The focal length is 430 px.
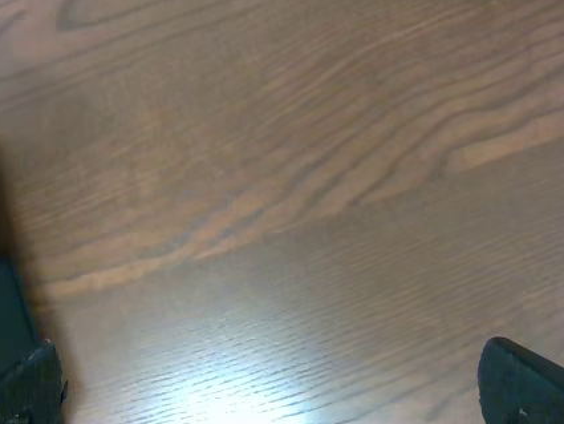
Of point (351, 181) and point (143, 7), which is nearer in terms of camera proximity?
point (351, 181)

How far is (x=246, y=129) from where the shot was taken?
0.37 metres

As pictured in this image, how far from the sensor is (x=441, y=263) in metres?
0.34

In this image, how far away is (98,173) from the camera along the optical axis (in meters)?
0.39

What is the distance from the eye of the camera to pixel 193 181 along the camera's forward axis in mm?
379

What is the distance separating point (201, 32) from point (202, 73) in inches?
1.47

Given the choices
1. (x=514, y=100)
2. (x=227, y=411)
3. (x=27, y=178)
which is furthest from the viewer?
(x=27, y=178)

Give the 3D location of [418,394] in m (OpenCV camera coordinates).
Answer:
(0.108, 0.145, 0.345)

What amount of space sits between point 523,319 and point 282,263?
0.626 feet

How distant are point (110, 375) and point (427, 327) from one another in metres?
0.28

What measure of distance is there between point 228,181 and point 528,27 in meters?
0.27

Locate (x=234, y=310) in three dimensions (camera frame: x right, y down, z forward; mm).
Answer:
(-42, 85, 371)

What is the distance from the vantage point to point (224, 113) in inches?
14.80

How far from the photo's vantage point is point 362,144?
35.6 cm

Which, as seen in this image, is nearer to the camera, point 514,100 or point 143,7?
point 514,100

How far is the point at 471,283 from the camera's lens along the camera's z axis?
1.117 feet

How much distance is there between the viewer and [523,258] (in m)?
0.34

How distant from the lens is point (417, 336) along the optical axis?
34.6 cm

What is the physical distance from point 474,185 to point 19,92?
0.42 metres

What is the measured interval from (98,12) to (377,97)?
27.1cm

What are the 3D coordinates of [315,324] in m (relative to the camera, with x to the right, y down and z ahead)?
(0.027, 0.094, 0.359)

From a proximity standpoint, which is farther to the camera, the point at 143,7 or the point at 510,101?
the point at 143,7

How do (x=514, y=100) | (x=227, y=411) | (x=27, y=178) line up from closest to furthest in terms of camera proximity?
(x=514, y=100)
(x=227, y=411)
(x=27, y=178)
